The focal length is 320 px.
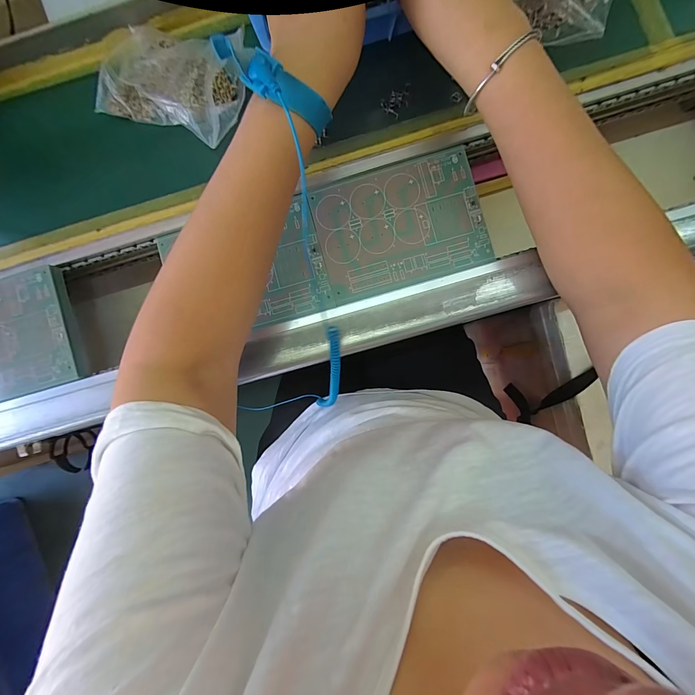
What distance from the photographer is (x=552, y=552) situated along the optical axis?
0.183m

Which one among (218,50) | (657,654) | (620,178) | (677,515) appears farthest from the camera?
(620,178)

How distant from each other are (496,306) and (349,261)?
15.4 centimetres

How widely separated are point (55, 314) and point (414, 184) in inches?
15.94

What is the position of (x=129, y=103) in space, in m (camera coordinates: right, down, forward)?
(-0.228, -0.255, 0.339)

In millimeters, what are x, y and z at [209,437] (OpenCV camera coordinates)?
(-88, 58, 208)

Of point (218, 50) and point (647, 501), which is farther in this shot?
point (218, 50)

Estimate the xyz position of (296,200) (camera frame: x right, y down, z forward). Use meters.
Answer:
(-0.054, -0.156, 0.345)

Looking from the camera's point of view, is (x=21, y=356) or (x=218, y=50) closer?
(x=218, y=50)

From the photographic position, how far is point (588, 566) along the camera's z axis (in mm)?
170

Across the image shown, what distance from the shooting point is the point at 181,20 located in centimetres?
34.7

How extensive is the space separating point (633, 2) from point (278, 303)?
466 millimetres

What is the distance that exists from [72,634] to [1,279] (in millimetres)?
399

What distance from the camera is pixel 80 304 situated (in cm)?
46.2

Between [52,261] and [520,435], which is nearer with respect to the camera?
[520,435]

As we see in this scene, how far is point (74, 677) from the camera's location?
0.127 m

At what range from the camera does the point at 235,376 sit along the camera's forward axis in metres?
0.280

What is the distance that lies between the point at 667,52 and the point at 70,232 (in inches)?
24.68

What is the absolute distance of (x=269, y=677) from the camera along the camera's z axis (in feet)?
0.450

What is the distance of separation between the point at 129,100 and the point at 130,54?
0.046m

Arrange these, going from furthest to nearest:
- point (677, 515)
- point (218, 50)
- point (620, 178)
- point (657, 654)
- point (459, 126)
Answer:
point (459, 126) > point (620, 178) > point (218, 50) > point (677, 515) > point (657, 654)

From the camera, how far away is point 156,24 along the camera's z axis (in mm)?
343

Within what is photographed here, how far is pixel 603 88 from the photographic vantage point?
1.064 ft
